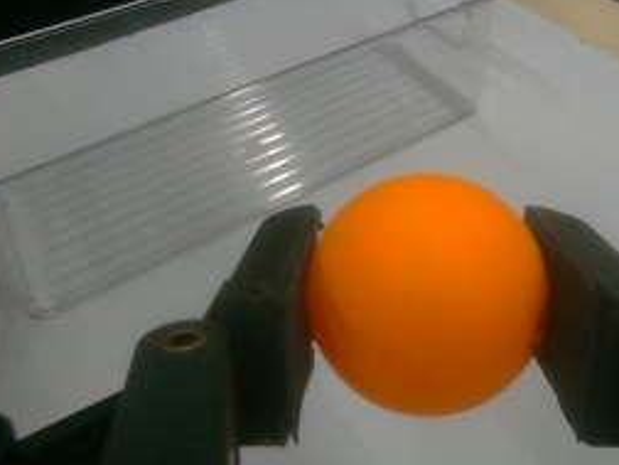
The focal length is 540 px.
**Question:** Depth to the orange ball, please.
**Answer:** 7.2cm

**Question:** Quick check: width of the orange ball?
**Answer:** 3.6cm

